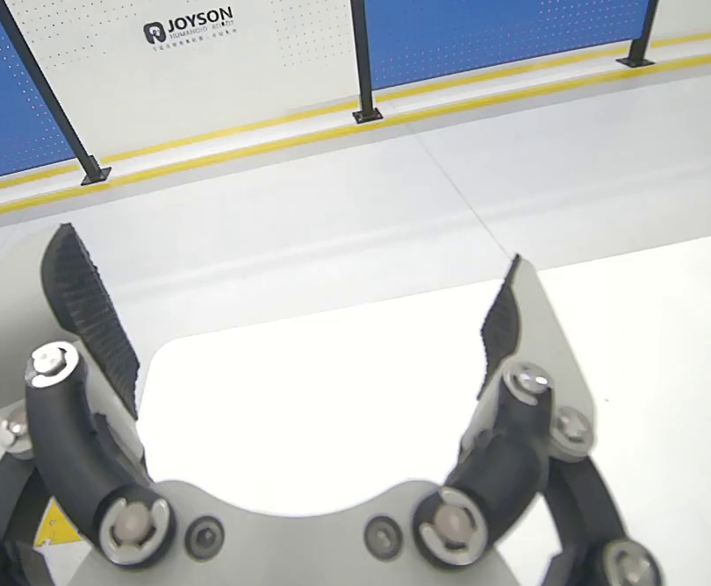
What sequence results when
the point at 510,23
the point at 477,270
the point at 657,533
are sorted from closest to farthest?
the point at 657,533, the point at 477,270, the point at 510,23

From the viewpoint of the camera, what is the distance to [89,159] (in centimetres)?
200.1

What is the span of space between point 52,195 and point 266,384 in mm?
2220

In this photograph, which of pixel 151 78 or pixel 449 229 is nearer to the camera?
pixel 449 229

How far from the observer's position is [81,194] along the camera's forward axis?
6.418 feet

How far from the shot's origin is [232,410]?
0.415m

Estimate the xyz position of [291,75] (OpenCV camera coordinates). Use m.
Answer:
(-0.304, -1.054, 1.916)

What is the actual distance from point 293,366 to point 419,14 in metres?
1.969

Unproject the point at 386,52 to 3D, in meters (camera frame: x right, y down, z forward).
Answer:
(0.157, -1.153, 1.915)

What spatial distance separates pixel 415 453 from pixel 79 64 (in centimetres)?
218.8

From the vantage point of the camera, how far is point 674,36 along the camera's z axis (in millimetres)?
2185

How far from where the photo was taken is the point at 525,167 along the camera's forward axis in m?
1.693

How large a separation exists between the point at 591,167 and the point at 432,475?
167.5cm

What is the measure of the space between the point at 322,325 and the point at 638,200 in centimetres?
150.8

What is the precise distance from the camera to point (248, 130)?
208.7 cm

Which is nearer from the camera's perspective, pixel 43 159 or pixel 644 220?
pixel 644 220

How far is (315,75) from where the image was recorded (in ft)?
6.366

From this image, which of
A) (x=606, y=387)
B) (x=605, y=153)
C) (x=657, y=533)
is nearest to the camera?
(x=657, y=533)

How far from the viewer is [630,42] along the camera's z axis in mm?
2189

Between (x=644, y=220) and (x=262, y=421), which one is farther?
(x=644, y=220)

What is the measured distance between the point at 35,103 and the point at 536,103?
95.35 inches

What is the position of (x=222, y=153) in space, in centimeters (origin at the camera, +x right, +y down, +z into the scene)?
(-66.8, -70.2, 200.1)

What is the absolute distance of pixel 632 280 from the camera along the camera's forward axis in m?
0.473
